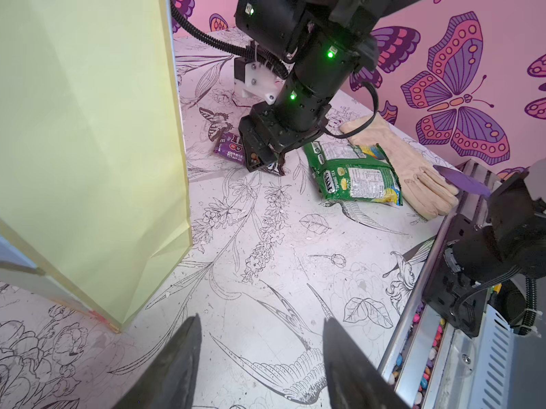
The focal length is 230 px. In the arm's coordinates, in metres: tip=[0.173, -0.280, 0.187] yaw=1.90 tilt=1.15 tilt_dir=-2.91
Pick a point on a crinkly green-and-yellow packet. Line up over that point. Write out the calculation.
Crinkly green-and-yellow packet: pixel (352, 176)
Going straight down, the gripper lands at: (226, 368)
Gap right in the image ~ 0.178 m
Gap up in the image ~ 0.242 m
Image right, in the arm's axes = (cos(yaw), sin(yaw)) = (cos(1.90), sin(1.90)) = (-0.323, 0.946)
Image up, in the arm's axes = (-sin(yaw), cos(yaw)) = (-0.946, -0.323)
Move = gap right * image right + gap up * image up = 0.178 * (-0.323, 0.946) + 0.242 * (-0.946, -0.323) = (-0.286, 0.090) m
Goal = tip + move = (0.173, -0.280) + (-0.286, 0.090) = (-0.113, -0.190) m
Distance to move = sqrt((-0.286)**2 + 0.090**2) = 0.300 m
Already lined up (within 0.02 m)? 0.300 >= 0.02, so no
